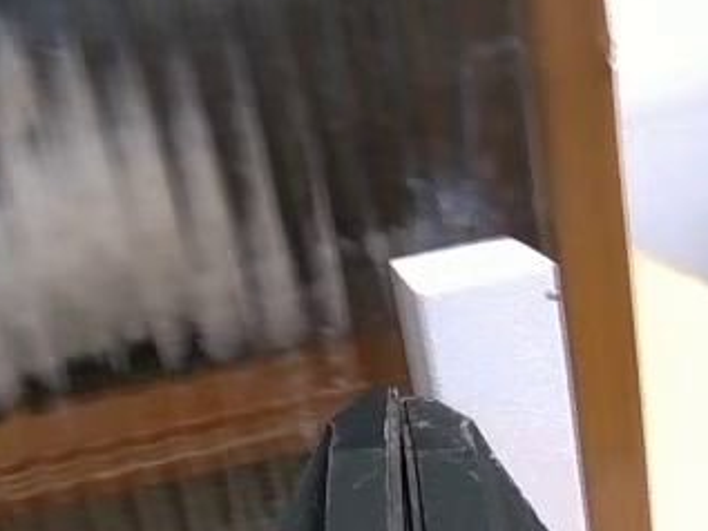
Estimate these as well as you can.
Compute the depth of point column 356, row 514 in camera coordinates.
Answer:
7.9 cm
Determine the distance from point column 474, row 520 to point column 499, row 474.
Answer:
1.0 cm
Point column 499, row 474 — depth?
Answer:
8.8 cm
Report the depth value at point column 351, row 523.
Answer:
7.8 cm
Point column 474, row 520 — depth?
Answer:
8.0 cm
